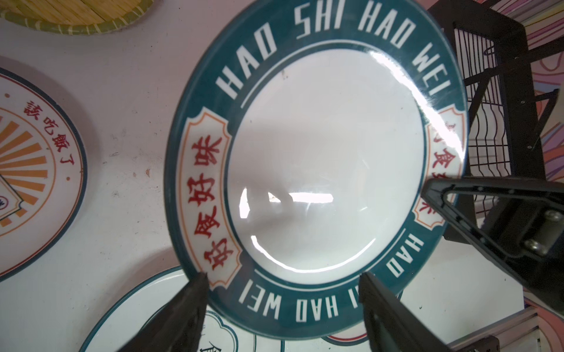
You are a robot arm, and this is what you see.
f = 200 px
With the Chinese-character plate at (x=320, y=119) as the fixed target, is the lettered-rim plate at (x=314, y=311) moved down or up in the image?
up

Moving the Chinese-character plate at (x=320, y=119) horizontally to reach the lettered plate at (x=138, y=306): right or left?
left

Tell me: left or right, which way does the lettered-rim plate at (x=314, y=311) have to move in this photo to be in line with the gripper?
left

From the camera's viewpoint, does the lettered plate at (x=138, y=306) sit closer or farther than the lettered-rim plate at (x=314, y=311)?
farther

Along the camera's depth axis, is the lettered plate at (x=138, y=306) farther or closer than the Chinese-character plate at (x=320, y=119)?
farther

To get to the lettered plate at (x=138, y=306), what vertical direction in the photo does the Chinese-character plate at (x=320, y=119) need to move in?
down

